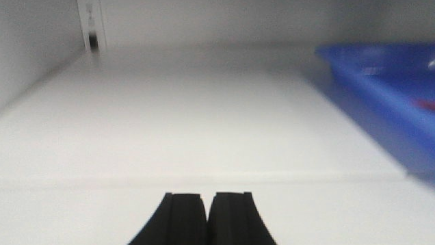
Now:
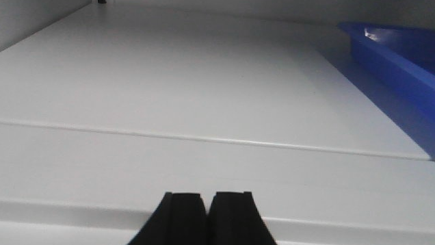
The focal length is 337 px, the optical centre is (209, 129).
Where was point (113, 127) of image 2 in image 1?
[112, 177]
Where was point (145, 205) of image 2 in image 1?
out of view
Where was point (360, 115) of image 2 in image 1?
[343, 137]
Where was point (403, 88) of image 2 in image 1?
[381, 107]
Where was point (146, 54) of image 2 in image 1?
[139, 98]
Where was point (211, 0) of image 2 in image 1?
[197, 35]
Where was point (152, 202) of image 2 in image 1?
out of view
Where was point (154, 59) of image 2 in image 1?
[146, 102]
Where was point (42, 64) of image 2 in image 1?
[43, 121]
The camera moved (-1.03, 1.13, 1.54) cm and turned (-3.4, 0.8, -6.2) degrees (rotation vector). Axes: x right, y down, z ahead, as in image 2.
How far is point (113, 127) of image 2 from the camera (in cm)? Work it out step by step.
In image 1: (112, 177)
Lens distortion: small
Corrected for the turn = (112, 177) rotated by (3.4, -0.8, 6.2) degrees = (104, 146)
Disparity in y = 146 − 127 = 19 px
Pixels from centre = 146 − 129 = 17 px
Depth = (focal length × move down − pixels from centre × move ahead) / disparity = (337 × 1.13 − 17 × 1.54) / 19 = (380.81 − 26.18) / 19 = 354.63 / 19 = 18.7 cm
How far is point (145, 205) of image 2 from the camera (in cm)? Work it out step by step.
In image 1: out of view, so can't triangulate
Depth by eye ≈ 13.6 cm
